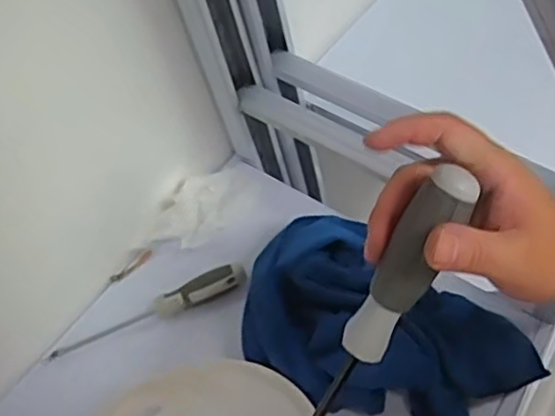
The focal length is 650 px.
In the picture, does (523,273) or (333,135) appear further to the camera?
(333,135)

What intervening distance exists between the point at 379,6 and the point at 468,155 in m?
0.364

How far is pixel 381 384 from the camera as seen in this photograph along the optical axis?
0.567m

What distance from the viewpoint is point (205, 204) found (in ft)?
2.446

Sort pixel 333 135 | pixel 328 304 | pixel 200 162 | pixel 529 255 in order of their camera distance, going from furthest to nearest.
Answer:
pixel 200 162
pixel 333 135
pixel 328 304
pixel 529 255

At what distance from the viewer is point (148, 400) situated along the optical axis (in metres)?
0.630

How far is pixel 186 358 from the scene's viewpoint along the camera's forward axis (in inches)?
27.86

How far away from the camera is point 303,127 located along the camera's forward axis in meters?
0.680

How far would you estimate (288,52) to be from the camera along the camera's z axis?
72.4 cm

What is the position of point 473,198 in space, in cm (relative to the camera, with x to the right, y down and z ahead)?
(9.9, -0.4, 32.0)

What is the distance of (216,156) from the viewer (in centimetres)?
76.9

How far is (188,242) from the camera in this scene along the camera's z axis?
2.428 ft

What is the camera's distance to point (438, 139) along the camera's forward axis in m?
0.334

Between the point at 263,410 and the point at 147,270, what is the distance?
0.208 meters

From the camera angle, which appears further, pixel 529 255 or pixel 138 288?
pixel 138 288

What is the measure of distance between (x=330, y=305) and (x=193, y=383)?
0.139 m

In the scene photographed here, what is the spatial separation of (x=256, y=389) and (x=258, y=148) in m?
0.301

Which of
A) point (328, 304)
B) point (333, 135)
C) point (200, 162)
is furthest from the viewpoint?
point (200, 162)

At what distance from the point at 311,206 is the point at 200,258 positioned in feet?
0.424

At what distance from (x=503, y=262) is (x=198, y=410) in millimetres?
378

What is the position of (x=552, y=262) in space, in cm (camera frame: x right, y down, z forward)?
(14.3, 3.0, 32.7)

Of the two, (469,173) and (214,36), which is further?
(214,36)

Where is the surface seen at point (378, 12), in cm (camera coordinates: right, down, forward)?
(10.4, -20.2, 65.6)
